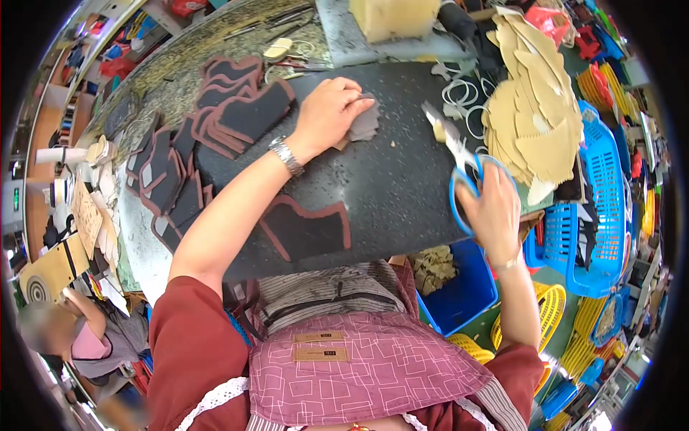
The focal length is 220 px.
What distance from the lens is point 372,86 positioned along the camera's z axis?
0.934 ft

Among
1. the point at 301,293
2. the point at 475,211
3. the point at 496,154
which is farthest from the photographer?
the point at 301,293

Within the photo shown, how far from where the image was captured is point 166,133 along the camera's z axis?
0.281 metres

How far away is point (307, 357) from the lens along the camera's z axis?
194 mm

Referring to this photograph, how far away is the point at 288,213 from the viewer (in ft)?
1.026

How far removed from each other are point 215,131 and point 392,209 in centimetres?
29.5

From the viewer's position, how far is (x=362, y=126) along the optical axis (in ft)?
0.927

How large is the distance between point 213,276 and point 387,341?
21.7 cm

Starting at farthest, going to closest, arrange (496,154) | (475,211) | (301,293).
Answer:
(301,293) → (496,154) → (475,211)

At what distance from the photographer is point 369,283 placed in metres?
0.393

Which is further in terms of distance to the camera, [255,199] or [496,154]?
[496,154]

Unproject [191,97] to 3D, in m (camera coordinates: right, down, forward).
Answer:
(-0.300, -0.249, 0.316)

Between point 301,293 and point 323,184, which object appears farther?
point 301,293

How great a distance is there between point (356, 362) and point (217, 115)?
1.264 feet

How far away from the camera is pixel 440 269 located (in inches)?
34.50

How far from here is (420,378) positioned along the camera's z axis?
6.96 inches

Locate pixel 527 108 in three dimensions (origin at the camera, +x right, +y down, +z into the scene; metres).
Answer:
(0.295, -0.179, 0.218)

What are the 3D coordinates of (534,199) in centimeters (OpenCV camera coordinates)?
(32.3, -3.7, 26.0)

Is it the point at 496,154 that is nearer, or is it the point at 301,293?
the point at 496,154

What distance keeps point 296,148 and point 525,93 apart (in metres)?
0.369

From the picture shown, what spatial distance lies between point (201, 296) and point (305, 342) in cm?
12.3

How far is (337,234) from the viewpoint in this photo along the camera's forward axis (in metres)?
0.308

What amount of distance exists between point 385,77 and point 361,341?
36.4 cm
